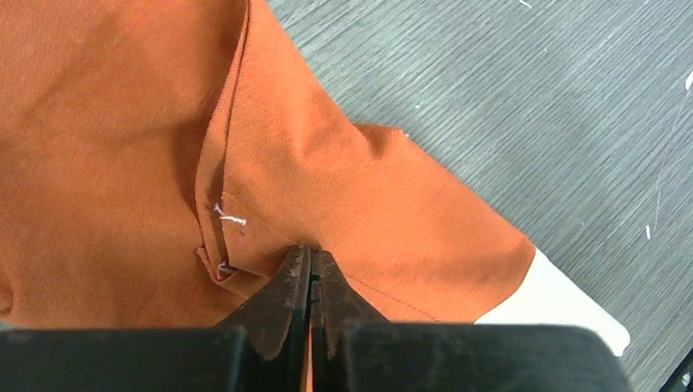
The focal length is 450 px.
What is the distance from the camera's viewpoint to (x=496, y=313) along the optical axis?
19.3cm

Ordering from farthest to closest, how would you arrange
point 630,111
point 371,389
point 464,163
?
point 630,111
point 464,163
point 371,389

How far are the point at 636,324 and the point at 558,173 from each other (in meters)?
0.112

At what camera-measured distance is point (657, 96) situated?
23.6cm

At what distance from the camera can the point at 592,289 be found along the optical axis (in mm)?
232

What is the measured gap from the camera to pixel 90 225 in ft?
0.385

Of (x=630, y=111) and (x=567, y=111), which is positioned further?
(x=630, y=111)

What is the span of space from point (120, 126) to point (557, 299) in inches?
7.70

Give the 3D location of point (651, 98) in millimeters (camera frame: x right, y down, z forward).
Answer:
(152, -49, 234)

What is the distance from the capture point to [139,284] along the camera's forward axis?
0.410 feet

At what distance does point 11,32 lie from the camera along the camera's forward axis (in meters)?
0.104

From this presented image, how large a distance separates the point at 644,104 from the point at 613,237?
2.65 inches

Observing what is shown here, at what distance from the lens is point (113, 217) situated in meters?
0.120

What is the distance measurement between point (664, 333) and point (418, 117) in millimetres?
214

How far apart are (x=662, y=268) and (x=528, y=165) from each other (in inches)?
4.92

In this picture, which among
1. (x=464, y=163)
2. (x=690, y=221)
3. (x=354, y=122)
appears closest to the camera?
(x=354, y=122)

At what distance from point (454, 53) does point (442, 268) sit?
0.266 ft

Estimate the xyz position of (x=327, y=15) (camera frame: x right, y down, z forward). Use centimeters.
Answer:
(-0.6, -5.9, 14.8)

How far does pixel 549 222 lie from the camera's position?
0.211m

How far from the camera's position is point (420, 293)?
0.559 feet

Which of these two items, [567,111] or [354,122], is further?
[567,111]

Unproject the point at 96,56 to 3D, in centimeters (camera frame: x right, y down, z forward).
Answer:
(-6.6, -3.7, 11.5)
